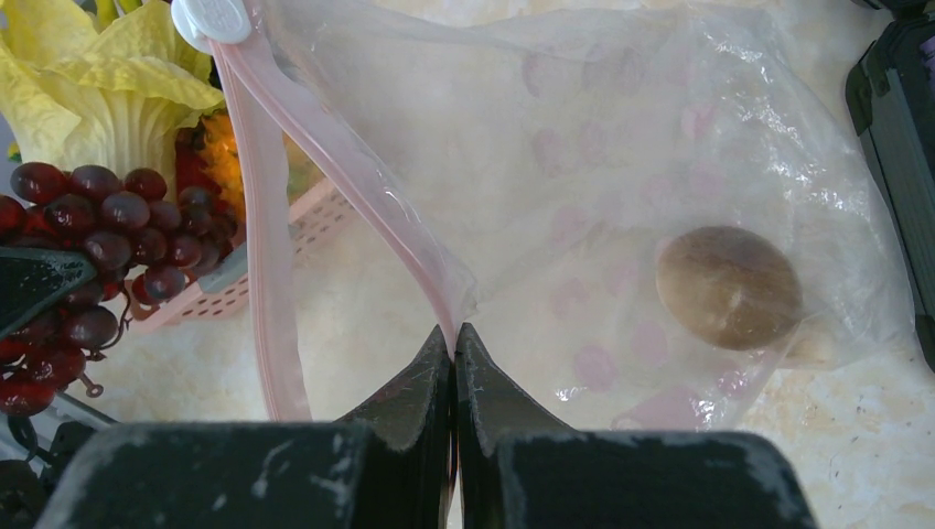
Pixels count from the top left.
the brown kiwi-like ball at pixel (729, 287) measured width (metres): 0.088
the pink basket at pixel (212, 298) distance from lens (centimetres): 35.7
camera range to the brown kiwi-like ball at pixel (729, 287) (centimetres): 31.2
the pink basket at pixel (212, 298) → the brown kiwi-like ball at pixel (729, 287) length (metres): 0.368
